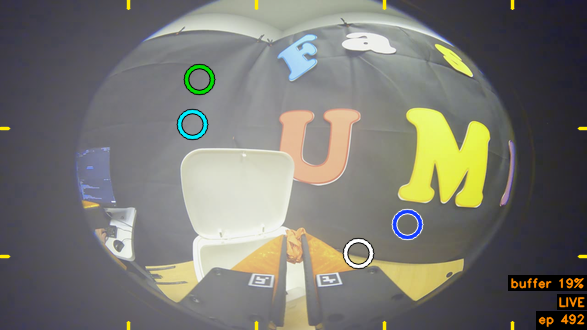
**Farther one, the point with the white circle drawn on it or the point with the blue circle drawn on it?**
It would be the point with the white circle drawn on it.

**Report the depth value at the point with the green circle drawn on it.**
About 48.9 cm from the camera.

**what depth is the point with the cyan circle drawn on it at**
Its depth is about 51.9 cm.

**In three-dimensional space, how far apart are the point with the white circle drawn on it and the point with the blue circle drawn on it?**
Roughly 27.2 cm.

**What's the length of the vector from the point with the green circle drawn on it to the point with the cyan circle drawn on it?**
It comes to 28.8 cm.

